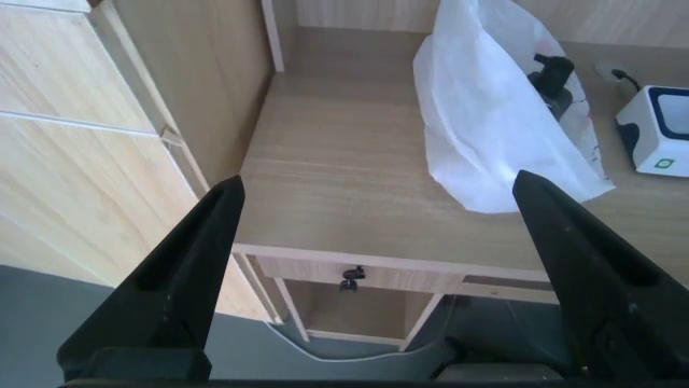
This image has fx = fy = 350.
The estimated depth of the point at (515, 274) from the camera is 414 millimetres.
In the real scene, the point at (72, 197) and the point at (515, 274) are separated by 620 millimetres, point to point.
Along the camera's viewing axis, the point at (437, 264) is 412 millimetres out.
The point at (89, 156) sits 428 millimetres from the camera.
The range from the camera to the point at (100, 16) is 272 millimetres.
